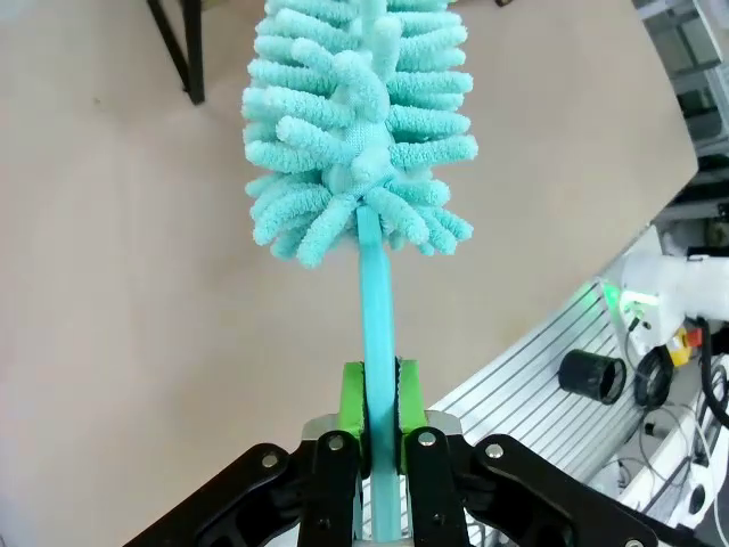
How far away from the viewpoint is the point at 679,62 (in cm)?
203.8

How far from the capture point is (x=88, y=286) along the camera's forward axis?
30.9 centimetres

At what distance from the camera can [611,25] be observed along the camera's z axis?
1.724 feet

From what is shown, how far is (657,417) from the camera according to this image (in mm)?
775

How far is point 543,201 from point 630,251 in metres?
0.414

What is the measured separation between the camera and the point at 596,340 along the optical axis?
2.339 feet

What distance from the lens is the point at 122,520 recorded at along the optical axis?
319 millimetres

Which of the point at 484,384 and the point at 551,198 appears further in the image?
the point at 484,384

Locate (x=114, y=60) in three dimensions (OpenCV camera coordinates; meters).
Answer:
(-0.237, -0.207, 0.302)

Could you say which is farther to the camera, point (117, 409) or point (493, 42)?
point (493, 42)

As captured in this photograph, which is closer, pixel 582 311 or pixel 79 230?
pixel 79 230

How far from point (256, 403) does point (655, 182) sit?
26.68 inches

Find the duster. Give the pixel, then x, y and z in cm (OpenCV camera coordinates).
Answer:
[359,125], at (-0.1, -4.0, 10.2)

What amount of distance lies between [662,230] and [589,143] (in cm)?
208.7

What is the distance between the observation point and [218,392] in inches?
13.88

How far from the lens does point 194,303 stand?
343 mm

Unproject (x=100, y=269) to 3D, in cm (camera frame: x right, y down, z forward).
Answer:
(-23.2, -0.9, 31.3)

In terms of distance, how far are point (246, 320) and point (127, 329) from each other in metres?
0.111
